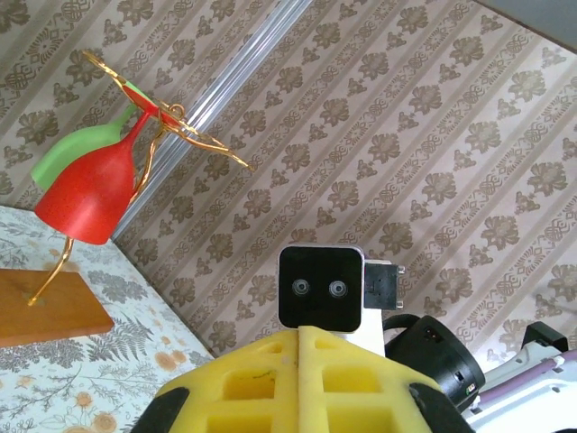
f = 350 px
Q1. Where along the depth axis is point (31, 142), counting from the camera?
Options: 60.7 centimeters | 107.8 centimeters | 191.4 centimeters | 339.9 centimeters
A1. 60.7 centimeters

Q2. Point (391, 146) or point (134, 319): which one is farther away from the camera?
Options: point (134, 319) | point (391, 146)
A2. point (391, 146)

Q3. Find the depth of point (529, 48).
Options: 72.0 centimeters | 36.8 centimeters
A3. 72.0 centimeters

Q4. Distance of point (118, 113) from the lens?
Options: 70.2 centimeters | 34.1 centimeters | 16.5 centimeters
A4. 70.2 centimeters

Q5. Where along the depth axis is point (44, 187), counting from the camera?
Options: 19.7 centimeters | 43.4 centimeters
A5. 43.4 centimeters

